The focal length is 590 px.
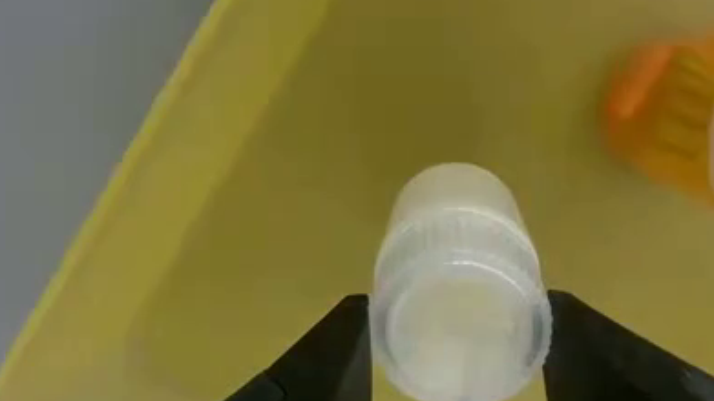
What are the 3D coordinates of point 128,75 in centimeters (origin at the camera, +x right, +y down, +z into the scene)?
(-6.1, -3.4, 16.9)

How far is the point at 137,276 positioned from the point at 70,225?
2.4cm

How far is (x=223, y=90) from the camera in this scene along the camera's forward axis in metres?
0.17

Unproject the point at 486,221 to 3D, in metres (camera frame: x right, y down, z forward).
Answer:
(0.024, 0.004, 0.107)

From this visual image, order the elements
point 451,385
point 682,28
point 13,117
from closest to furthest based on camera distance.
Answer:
point 451,385
point 682,28
point 13,117

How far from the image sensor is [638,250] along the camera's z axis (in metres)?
0.17

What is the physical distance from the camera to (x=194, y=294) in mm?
179

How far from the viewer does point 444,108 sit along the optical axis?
0.528 ft

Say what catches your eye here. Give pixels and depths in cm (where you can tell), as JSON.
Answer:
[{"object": "clear bottle", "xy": [459, 294]}, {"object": "yellow bin", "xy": [269, 137], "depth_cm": 16.7}]

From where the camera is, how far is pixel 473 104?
0.525 feet

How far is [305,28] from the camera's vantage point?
159 mm

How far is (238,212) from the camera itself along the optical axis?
0.17 m

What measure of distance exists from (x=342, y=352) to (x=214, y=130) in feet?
0.33

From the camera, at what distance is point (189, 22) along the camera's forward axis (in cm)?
16.4

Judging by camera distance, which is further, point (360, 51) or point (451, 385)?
point (360, 51)

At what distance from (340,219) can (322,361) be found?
9.3 cm

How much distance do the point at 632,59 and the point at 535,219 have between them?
0.165 feet

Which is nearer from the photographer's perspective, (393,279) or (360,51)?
(393,279)
